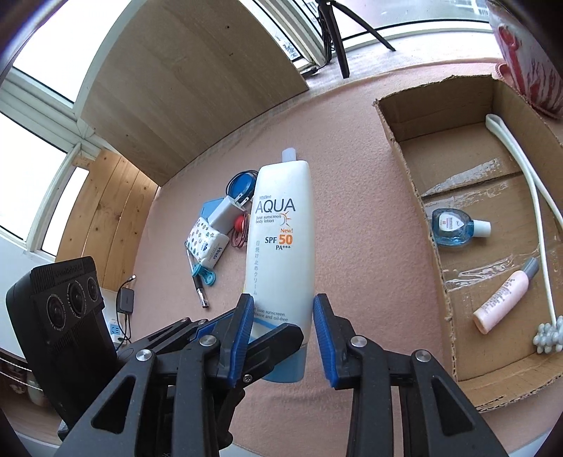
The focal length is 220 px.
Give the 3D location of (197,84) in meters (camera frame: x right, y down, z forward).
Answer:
(-0.181, -0.339, 0.341)

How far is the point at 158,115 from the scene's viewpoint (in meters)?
0.402

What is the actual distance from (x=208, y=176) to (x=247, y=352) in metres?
0.416

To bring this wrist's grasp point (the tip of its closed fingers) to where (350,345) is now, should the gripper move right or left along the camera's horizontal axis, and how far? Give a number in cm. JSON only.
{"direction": "right", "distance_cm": 2.4}

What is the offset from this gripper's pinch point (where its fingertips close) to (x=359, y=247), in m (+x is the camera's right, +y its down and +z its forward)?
(0.071, -0.034, 0.067)

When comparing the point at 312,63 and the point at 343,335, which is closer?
the point at 343,335

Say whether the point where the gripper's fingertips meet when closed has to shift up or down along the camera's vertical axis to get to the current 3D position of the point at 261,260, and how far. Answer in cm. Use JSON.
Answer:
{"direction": "up", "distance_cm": 2.8}

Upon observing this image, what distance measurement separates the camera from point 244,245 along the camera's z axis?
286 millimetres

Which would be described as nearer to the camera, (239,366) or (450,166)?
(239,366)

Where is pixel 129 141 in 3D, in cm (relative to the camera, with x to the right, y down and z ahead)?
(-44.4, -29.7, 46.2)

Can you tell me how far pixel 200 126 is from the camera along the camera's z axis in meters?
0.438

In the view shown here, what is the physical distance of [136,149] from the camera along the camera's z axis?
0.488 m

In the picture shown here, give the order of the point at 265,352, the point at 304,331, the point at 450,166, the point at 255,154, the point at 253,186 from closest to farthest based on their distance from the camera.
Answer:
the point at 265,352
the point at 304,331
the point at 450,166
the point at 253,186
the point at 255,154

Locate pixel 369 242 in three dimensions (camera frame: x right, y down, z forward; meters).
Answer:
(0.081, -0.002, 0.193)

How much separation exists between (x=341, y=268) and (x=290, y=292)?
0.338 feet

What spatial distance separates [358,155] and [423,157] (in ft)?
0.263

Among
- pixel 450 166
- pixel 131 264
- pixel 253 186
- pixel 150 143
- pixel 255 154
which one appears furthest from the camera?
pixel 131 264

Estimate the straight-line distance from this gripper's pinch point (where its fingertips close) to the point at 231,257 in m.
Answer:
0.180

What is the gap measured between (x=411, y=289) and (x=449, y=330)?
0.077 metres

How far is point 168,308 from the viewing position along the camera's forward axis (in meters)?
0.352

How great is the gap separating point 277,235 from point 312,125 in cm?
25.8

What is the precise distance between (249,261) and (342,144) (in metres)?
0.211

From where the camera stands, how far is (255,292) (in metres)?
0.115

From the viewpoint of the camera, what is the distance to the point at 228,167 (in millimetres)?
389

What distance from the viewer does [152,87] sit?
0.332 meters

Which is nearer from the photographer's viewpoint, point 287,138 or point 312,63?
point 287,138

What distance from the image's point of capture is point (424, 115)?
16.0cm
